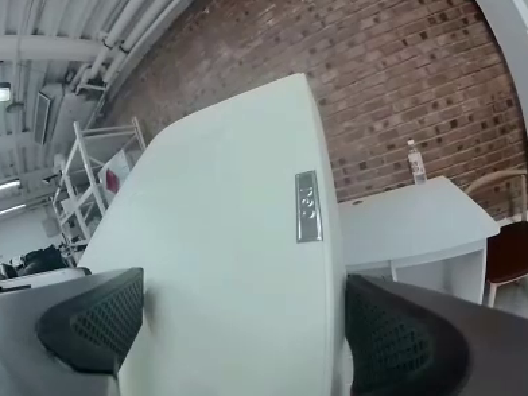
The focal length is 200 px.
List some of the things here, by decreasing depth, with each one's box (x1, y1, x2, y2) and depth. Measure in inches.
- white metal shelf rack: [51, 119, 145, 245]; 82.3 in
- clear plastic bottle: [408, 140, 427, 185]; 32.5 in

